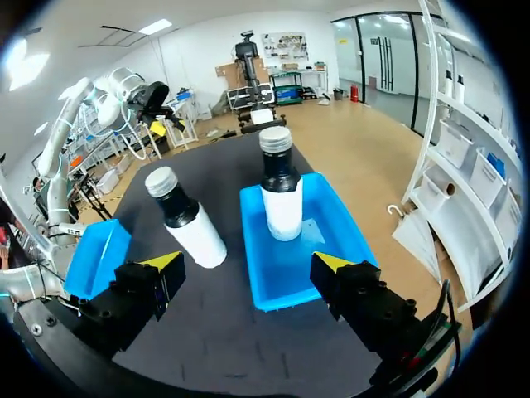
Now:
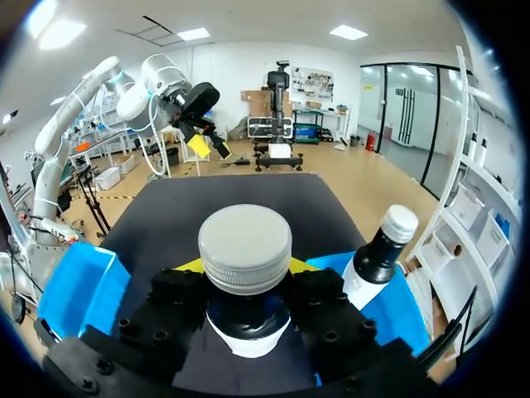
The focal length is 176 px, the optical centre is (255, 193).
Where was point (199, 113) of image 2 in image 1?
[158, 105]
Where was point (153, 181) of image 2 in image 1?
[142, 167]
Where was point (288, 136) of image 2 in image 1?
[270, 101]
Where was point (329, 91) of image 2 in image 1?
[303, 51]
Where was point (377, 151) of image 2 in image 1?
[362, 101]
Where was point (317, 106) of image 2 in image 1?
[294, 67]
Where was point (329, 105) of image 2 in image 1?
[306, 64]
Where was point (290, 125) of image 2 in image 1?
[270, 90]
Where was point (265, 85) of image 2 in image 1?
[235, 58]
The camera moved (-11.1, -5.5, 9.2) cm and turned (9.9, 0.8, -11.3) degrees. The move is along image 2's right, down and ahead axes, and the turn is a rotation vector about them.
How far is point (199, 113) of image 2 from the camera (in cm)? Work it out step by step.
Match in image 1: (158, 105)
Lens distortion: too large to triangulate
Depth ≈ 34.2 cm
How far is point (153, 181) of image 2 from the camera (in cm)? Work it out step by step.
Match in image 1: (142, 167)
Lens distortion: too large to triangulate
Depth ≈ 62.3 cm
